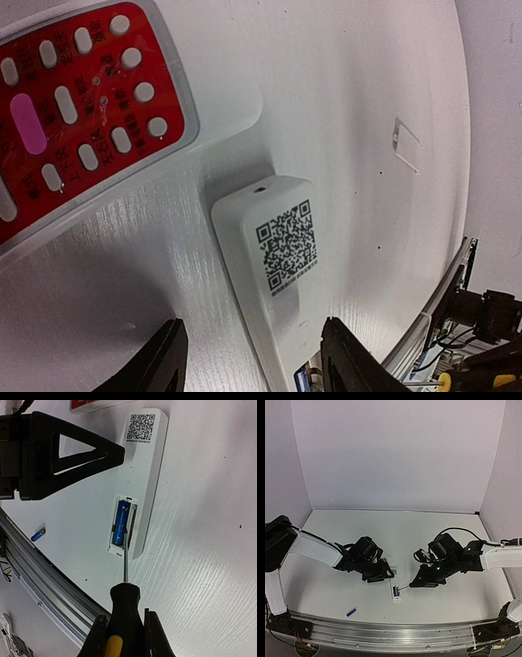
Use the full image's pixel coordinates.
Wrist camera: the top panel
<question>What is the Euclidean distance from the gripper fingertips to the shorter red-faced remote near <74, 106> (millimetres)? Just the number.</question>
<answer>92</answer>
